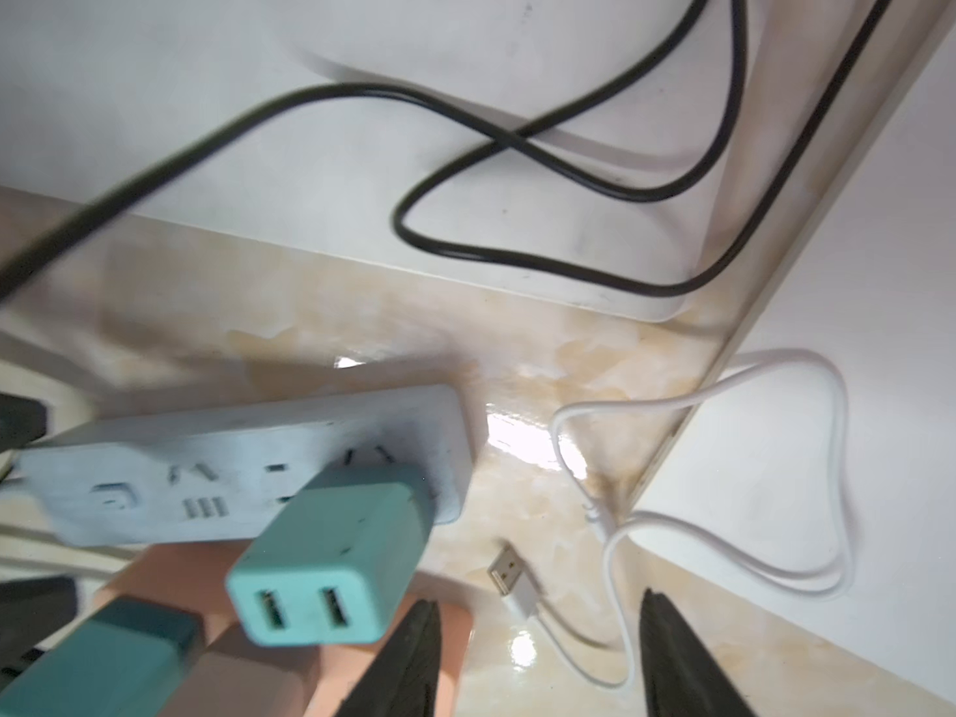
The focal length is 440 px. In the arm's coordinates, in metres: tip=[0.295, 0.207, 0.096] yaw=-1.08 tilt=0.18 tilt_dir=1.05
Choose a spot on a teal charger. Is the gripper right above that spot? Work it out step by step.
Teal charger: at (333, 553)
Going straight down, the gripper lands at: (563, 450)
Error right in the image ≈ -0.056 m
Error up in the image ≈ 0.002 m
Image right, in the arm's axes = (cos(yaw), sin(yaw)) = (cos(-1.08), sin(-1.08)) = (0.471, -0.882)
Image up, in the arm's axes = (-sin(yaw), cos(yaw)) = (0.882, 0.471)
Move = error right · image right + error up · image up = -0.056 · (0.471, -0.882) + 0.002 · (0.882, 0.471) = (-0.025, 0.050) m
Goal = tip + move = (0.295, 0.207) + (-0.025, 0.050) = (0.270, 0.257) m
Distance to move = √((-0.025)² + 0.050²) = 0.056 m
Lined up (within 0.02 m)? 0.056 ≥ 0.02, so no
